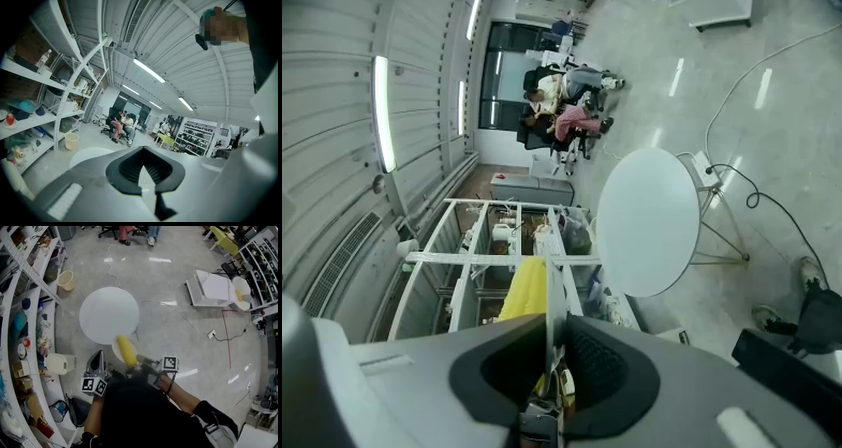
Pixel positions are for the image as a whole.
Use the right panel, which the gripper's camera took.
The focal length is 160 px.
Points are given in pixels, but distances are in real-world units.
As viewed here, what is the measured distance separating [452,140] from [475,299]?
12.727 feet

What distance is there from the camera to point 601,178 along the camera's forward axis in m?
2.000

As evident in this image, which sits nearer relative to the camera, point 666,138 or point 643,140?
point 666,138

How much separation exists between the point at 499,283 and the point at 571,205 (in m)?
1.888

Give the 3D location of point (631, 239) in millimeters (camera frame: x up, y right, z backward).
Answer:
(-50, 235, -517)

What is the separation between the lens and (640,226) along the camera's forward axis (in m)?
0.477

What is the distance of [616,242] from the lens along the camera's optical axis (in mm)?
598

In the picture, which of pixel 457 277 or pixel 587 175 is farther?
pixel 587 175

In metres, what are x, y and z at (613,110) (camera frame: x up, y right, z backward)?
(1.398, 0.614, -1.732)

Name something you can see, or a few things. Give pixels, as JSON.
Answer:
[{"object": "thin round white plate", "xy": [548, 274]}]

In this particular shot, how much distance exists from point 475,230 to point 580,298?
52.43 inches

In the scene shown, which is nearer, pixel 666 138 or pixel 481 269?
pixel 666 138

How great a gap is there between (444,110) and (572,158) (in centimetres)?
279.5

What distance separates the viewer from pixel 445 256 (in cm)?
114.3

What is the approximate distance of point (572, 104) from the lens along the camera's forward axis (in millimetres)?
2033

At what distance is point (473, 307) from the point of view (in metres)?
1.234

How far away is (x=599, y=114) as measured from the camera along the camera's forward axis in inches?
80.28

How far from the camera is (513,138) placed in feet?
14.948
